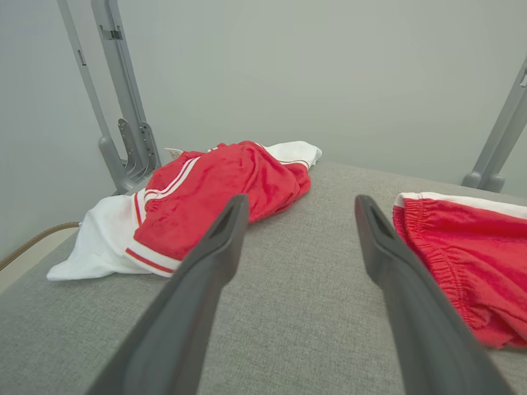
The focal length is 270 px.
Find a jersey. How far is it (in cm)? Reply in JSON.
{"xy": [217, 187], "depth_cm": 27.7}
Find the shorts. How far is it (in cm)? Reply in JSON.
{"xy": [519, 274], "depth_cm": 21.4}
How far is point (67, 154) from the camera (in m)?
0.591
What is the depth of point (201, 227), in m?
0.248
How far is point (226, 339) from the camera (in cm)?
19.5
